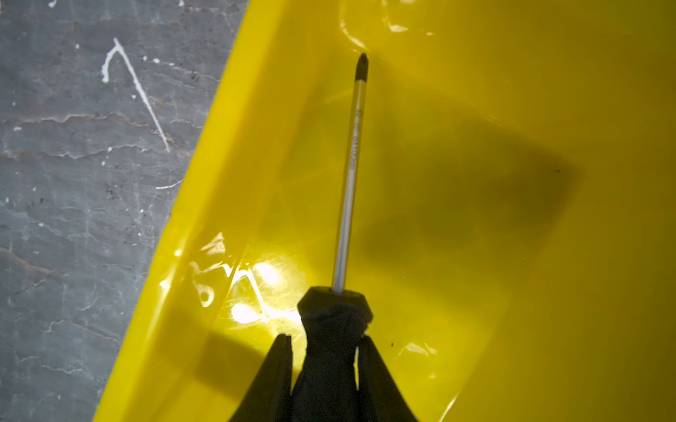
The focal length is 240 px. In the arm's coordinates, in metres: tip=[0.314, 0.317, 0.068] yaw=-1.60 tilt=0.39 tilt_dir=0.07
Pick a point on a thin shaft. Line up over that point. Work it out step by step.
Thin shaft: pixel (362, 65)
Going straight down, the gripper lands at: (335, 290)
Gap right in the picture ~ 0.013 m
Gap up in the picture ~ 0.112 m
Picture right, in the arm's axes = (cos(yaw), sin(yaw)) = (cos(-1.60), sin(-1.60)) = (-0.029, -1.000)
Picture up, in the arm's axes = (-sin(yaw), cos(yaw)) = (1.000, -0.029)
Move = gap right * picture right + gap up * picture up = 0.013 * (-0.029, -1.000) + 0.112 * (1.000, -0.029) = (0.112, -0.016) m
Goal = tip + move = (0.314, 0.317) + (0.112, -0.016) = (0.426, 0.301) m
Distance to move = sqrt(0.112**2 + (-0.016)**2) = 0.113 m
Lined up before the move (within 0.02 m)? 0.113 >= 0.02, so no
